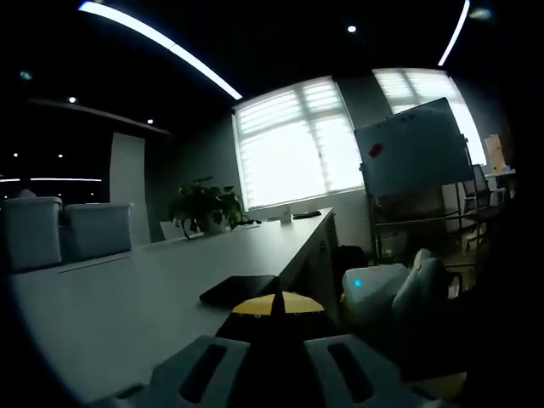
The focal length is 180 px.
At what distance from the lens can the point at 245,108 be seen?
2645 millimetres

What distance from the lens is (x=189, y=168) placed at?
2995 millimetres

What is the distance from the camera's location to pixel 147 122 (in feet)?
7.364

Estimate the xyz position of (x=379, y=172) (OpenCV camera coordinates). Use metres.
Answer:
(0.808, -0.270, 1.246)

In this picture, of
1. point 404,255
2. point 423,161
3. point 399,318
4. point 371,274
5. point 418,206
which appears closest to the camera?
point 399,318

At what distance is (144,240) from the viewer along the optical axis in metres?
2.356

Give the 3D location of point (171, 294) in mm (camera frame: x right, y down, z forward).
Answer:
(-107, 88, 142)

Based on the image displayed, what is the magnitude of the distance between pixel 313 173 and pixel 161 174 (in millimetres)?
3192

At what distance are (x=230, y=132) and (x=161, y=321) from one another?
2.987 metres

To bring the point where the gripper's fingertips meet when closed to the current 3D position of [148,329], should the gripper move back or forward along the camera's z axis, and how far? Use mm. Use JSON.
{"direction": "back", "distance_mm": 49}

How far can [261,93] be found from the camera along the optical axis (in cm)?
247.7

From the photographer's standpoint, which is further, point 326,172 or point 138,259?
point 326,172

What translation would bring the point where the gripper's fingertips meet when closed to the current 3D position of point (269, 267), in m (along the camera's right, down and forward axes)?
(-0.006, 0.019, 0.075)

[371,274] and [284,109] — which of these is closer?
[371,274]

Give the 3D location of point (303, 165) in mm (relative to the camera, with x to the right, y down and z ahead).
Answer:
(337, -551, 2322)

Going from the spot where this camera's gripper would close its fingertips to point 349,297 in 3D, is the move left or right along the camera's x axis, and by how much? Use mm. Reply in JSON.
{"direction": "right", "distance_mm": 52}

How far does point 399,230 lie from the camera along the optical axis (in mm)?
1380

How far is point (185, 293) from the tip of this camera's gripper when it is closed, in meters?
0.096

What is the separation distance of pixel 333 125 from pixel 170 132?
2972mm

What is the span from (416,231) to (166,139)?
458.3 centimetres

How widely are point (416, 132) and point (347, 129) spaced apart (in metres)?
1.286

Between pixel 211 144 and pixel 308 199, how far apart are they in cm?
189.2

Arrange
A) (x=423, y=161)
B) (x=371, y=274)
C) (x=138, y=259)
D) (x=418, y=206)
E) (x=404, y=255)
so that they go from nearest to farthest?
(x=371, y=274) → (x=138, y=259) → (x=423, y=161) → (x=418, y=206) → (x=404, y=255)

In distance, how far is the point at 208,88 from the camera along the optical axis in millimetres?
2360

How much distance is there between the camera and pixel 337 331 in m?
0.064

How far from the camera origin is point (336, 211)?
214.3 cm

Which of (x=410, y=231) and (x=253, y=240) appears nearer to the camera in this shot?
(x=253, y=240)
